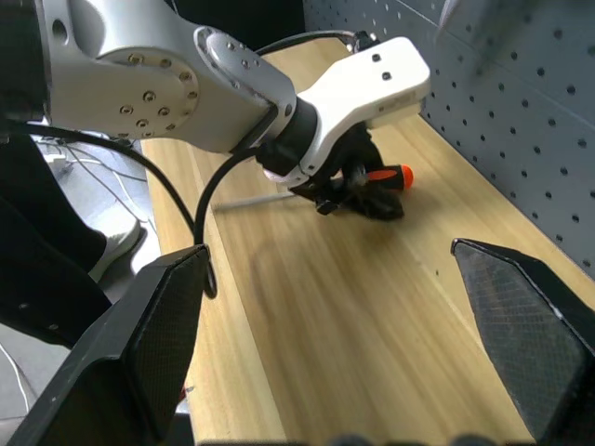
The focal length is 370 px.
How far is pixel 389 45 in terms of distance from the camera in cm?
24.7

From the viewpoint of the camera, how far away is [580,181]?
0.260m

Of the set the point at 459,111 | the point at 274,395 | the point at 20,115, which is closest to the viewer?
the point at 20,115

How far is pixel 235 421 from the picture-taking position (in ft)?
0.820

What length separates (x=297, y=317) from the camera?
288 mm

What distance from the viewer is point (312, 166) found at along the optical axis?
10.06 inches

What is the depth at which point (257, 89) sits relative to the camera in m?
0.214

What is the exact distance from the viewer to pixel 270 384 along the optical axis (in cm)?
26.1

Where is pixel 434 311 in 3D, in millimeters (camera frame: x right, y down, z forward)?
(106, 67, 273)

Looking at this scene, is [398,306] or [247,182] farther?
[247,182]

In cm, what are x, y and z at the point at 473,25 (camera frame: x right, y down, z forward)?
(14.4, -15.7, 28.7)

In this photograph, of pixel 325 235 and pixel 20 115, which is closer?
pixel 20 115

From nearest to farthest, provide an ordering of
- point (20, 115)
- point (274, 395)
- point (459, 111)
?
point (20, 115) → point (274, 395) → point (459, 111)

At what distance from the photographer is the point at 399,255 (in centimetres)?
30.6

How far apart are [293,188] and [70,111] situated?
0.512 ft

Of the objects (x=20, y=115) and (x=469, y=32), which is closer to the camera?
(x=20, y=115)

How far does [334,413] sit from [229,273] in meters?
0.140

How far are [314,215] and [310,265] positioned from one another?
0.175 ft

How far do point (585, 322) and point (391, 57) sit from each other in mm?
221

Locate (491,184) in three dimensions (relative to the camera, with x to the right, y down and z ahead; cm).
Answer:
(18.7, -3.6, 34.3)

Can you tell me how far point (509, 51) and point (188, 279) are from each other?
0.963 ft

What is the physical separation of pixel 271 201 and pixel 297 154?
0.117m

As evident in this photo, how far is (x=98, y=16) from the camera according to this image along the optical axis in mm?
153
